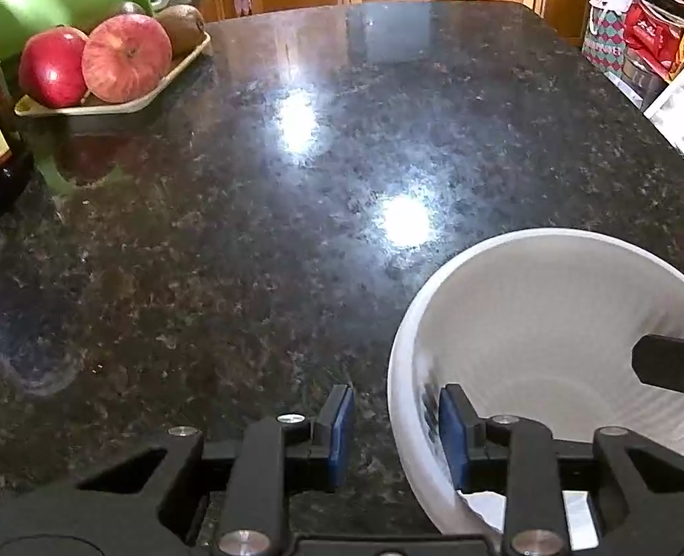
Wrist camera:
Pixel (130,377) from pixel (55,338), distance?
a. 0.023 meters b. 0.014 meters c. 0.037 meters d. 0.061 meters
d
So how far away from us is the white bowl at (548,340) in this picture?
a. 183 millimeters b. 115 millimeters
a
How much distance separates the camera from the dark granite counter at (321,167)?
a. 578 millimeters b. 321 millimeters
b
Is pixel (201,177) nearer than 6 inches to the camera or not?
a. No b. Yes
a
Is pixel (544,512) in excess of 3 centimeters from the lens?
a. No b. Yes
b
